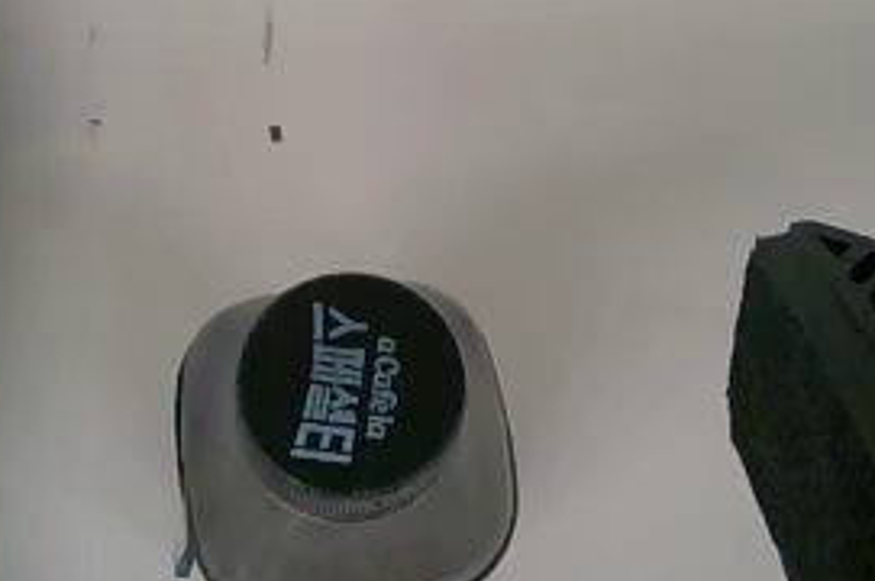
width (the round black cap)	37 millimetres
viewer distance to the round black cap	210 millimetres
